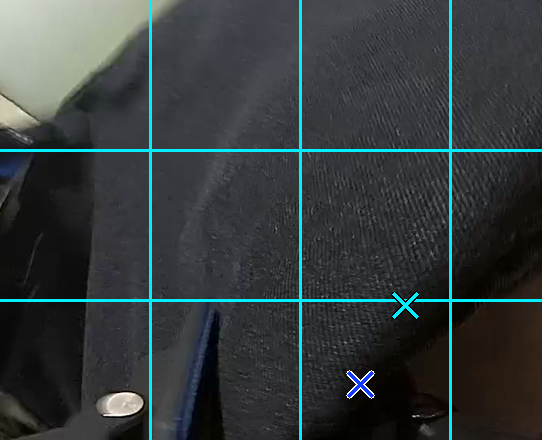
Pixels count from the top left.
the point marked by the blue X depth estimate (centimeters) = 8.4
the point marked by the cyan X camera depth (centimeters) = 8.3
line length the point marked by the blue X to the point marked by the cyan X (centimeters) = 1.6
